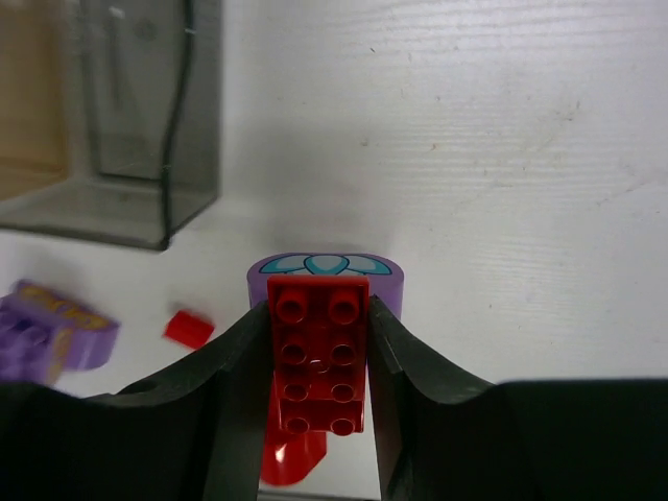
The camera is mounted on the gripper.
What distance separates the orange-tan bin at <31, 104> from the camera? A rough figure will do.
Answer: 200 mm
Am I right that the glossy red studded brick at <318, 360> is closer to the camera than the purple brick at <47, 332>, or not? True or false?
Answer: True
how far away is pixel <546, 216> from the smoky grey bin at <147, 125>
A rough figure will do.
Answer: 200 mm
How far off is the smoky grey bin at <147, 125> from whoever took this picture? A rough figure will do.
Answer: 200 mm
